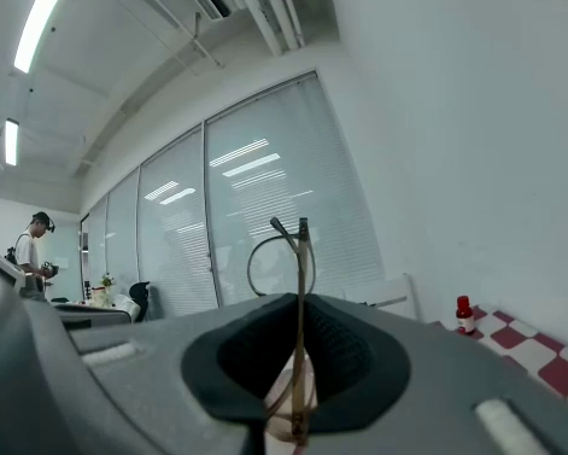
Could you tell me how far apart the point at <464, 269> and the point at <288, 77> really are, in cm? Number only. 163.0
Could you tell me how far apart the point at <198, 254> and the point at <458, 252> really are, in cm? Number only. 155.3
Could you tell me how far apart the point at <410, 182> and the point at <437, 100> really are, in cm? Number only. 49.2
Camera distance of the point at <198, 254>, in cm? Number only. 135.2
What's the camera's distance to the point at <288, 77>, in cm? Number only. 115.4
